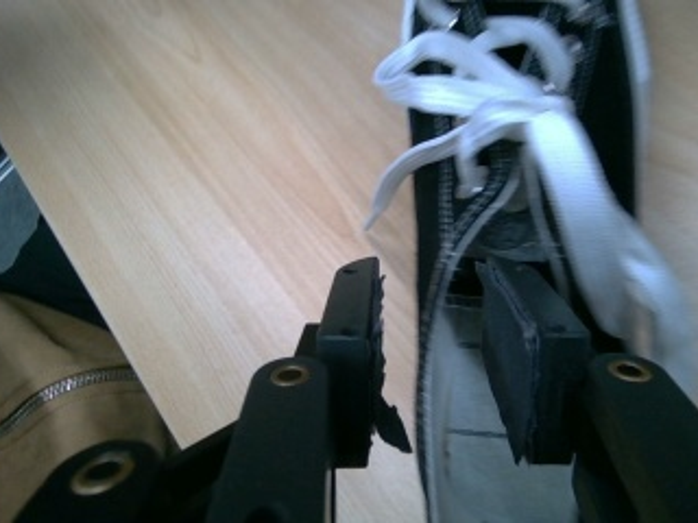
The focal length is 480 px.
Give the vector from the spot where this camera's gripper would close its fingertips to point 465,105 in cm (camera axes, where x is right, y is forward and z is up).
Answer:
(1.2, 1.3, 4.8)

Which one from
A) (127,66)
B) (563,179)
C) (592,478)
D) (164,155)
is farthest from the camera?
(127,66)

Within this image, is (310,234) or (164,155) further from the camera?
(164,155)

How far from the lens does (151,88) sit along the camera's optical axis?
278 mm

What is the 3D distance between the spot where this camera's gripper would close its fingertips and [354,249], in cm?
10.2

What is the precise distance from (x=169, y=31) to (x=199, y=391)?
0.20 meters

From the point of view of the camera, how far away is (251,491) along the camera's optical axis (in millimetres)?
51

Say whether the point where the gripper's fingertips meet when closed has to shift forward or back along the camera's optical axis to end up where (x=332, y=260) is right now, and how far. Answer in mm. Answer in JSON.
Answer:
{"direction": "forward", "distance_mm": 102}

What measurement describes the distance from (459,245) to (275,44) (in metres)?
0.20

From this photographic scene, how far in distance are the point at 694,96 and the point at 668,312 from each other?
0.12 metres

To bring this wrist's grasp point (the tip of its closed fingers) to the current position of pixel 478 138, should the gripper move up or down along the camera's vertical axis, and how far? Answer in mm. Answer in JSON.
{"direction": "up", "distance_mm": 35}

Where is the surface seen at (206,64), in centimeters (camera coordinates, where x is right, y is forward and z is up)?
(-7.8, 26.7, 10.8)

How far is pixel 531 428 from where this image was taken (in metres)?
0.07

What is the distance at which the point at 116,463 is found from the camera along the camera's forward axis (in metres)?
0.06

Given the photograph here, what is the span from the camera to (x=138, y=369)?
0.24 m

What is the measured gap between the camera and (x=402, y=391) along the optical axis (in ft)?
0.62

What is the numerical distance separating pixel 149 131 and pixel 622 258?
0.25m

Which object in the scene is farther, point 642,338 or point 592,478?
point 642,338

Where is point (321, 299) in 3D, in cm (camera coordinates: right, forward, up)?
(-1.1, 21.1, -1.7)

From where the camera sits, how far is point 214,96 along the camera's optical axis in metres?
0.26

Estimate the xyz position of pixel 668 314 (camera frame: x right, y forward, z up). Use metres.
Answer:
(0.071, 0.099, -0.012)

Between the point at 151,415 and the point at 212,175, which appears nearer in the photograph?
the point at 212,175

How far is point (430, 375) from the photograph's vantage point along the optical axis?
0.13 m

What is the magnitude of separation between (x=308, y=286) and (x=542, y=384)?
15.3 cm

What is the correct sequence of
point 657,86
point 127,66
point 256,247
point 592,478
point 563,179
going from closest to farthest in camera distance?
point 592,478 < point 563,179 < point 657,86 < point 256,247 < point 127,66

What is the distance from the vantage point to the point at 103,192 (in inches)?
10.73

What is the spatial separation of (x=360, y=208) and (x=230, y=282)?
0.07 meters
